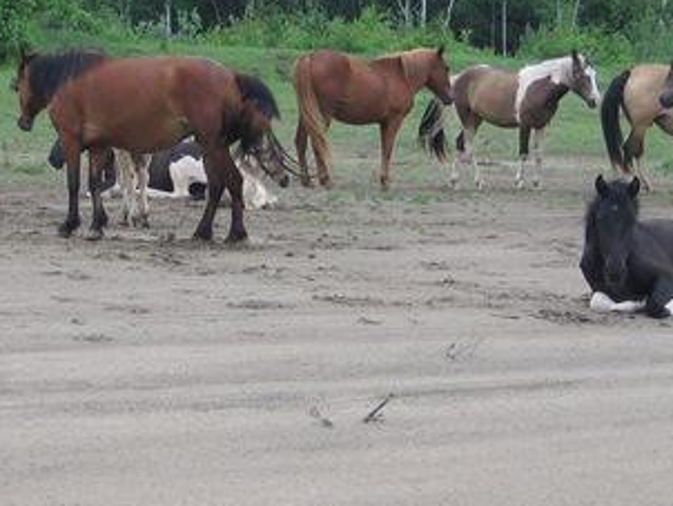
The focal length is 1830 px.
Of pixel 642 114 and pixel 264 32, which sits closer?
pixel 642 114

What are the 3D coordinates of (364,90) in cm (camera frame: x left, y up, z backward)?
(-36, 209, -2348)

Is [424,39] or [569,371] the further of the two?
[424,39]

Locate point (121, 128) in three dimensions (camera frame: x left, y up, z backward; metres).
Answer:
(1.86, 1.08, -15.91)

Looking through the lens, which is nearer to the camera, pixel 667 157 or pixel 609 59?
pixel 667 157

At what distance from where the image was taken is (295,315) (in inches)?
443

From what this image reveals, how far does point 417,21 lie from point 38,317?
213 ft

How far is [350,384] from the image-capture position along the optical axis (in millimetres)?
8876

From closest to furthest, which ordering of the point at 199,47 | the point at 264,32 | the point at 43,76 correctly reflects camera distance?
the point at 43,76, the point at 199,47, the point at 264,32

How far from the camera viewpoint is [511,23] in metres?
77.1

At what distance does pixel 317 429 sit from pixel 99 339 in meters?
2.55

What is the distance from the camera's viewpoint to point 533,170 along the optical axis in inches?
1026

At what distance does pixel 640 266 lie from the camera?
469 inches

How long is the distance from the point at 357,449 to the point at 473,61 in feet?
107

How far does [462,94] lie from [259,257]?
35.6ft

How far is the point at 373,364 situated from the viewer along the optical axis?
9.51m

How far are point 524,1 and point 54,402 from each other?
227 feet

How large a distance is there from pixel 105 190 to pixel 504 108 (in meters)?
7.22

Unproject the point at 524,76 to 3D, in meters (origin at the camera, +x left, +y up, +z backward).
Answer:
(-2.54, 2.38, -24.64)

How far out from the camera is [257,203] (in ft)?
64.3

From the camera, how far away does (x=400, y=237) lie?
16.8 metres

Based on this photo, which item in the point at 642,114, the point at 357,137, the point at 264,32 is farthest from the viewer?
the point at 264,32

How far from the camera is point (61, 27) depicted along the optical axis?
117 ft
